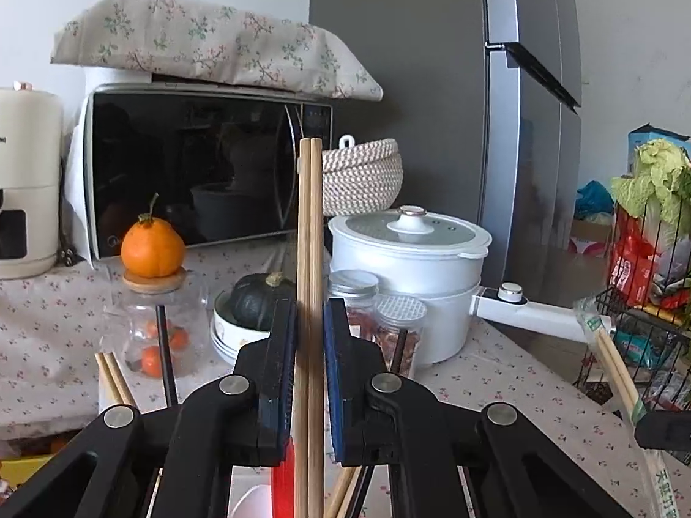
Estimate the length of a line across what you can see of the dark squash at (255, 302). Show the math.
Physical size ≈ 8.8 cm
Edges: (238, 324), (280, 272)
Size in pixels = √((280 − 238)² + (324 − 272)²) = 67 px
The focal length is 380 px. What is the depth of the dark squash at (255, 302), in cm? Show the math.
Distance = focal length × physical size / size in pixels = 380 × 8.8 / 67 = 49.9 cm
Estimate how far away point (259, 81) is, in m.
0.592
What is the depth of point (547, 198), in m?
0.841
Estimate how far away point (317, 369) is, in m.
0.101
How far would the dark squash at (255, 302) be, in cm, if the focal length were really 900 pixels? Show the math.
Distance = focal length × physical size / size in pixels = 900 × 8.8 / 67 = 118.2 cm
